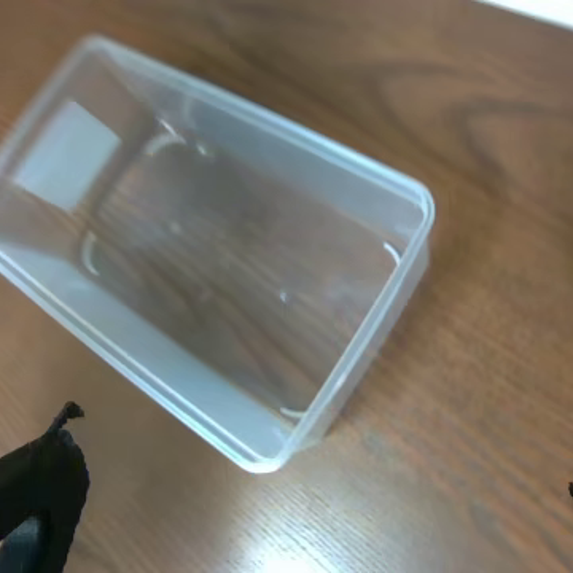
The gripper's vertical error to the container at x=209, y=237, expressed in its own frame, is 74mm down.
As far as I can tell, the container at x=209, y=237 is 435mm from the camera.
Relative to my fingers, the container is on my left.
